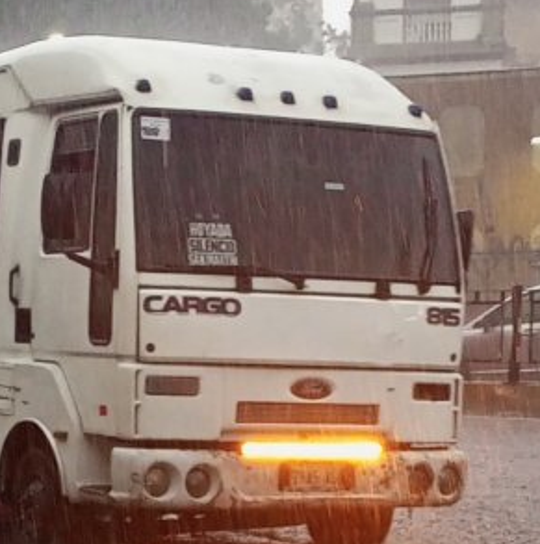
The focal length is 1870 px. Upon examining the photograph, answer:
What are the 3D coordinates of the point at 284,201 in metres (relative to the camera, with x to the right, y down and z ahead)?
(0.08, -0.37, 9.89)

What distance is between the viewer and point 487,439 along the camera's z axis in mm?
19405

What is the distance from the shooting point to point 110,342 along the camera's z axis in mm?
9416

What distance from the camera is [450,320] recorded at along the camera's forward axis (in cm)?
1028

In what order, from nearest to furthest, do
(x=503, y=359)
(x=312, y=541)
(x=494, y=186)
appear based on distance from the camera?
1. (x=312, y=541)
2. (x=503, y=359)
3. (x=494, y=186)

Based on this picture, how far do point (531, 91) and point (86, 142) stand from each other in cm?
3744

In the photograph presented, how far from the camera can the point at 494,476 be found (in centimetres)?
1560

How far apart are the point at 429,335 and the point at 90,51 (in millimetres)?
2381

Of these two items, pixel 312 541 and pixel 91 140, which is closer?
pixel 91 140

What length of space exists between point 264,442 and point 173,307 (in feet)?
2.84

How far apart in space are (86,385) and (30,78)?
6.02 ft

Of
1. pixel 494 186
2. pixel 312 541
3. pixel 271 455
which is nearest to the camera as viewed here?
pixel 271 455

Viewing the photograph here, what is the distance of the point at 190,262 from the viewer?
950 cm

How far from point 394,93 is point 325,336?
66.6 inches

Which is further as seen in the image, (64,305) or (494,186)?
(494,186)

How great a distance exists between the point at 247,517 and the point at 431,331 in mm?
1432

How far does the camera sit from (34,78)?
33.7 ft

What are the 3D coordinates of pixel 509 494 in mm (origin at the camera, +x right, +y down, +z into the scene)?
(1804, 1681, 14249)

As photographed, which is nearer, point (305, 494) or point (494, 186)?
point (305, 494)

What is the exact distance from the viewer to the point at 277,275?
970 centimetres

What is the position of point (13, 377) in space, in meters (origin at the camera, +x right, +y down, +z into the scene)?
(-1.41, 0.58, 10.27)

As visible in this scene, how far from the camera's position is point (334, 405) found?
982cm

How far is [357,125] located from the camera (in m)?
10.3
